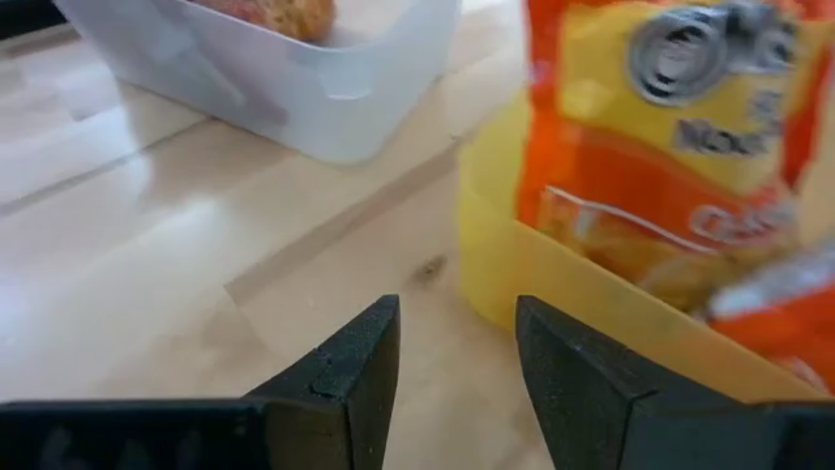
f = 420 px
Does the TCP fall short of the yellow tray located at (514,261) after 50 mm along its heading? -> No.
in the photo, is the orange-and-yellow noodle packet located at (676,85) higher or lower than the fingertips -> Higher.
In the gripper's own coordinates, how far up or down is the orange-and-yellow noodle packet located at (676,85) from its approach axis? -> Up 56 mm.
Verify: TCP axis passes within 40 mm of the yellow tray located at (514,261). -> Yes.
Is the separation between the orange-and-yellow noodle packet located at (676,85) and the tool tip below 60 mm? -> No.
